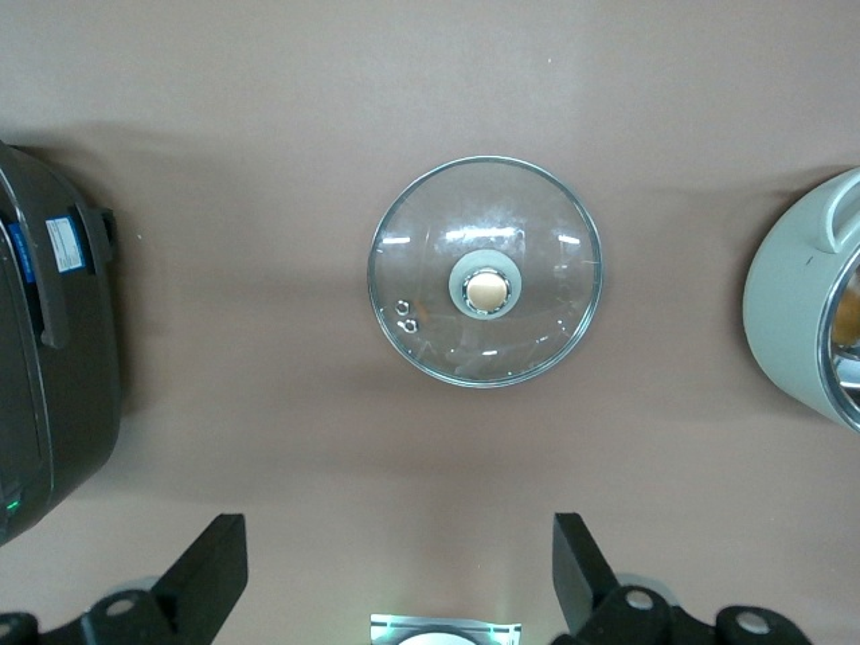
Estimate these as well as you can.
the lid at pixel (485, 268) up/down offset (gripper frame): Up: 9.0 centimetres.
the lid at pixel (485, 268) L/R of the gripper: Right.
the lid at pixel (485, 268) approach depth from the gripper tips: 33.7 centimetres.
